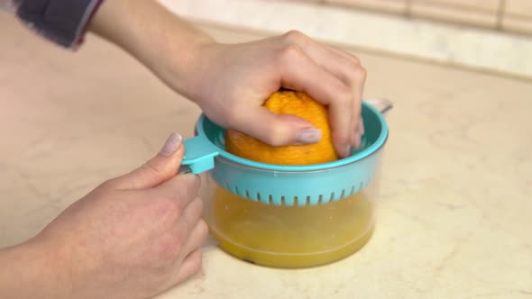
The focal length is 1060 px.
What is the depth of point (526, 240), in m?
0.74
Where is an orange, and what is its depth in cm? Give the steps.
Location: (290, 150)
Endpoints: (225, 149), (328, 123)
Apparent span = √((328 − 225)² + (149 − 123)²) = 106 px
Actual span ≈ 7.1 cm
Depth = focal length × actual span ÷ apparent span = 1060 × 7.1 ÷ 106 = 71.0 cm
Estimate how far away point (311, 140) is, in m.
0.69
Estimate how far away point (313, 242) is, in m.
0.71
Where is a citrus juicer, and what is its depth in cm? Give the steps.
Location: (289, 176)
Endpoints: (179, 171), (378, 160)
Apparent span = √((378 − 179)² + (171 − 160)²) = 199 px
Actual span ≈ 12.9 cm
Depth = focal length × actual span ÷ apparent span = 1060 × 12.9 ÷ 199 = 68.7 cm
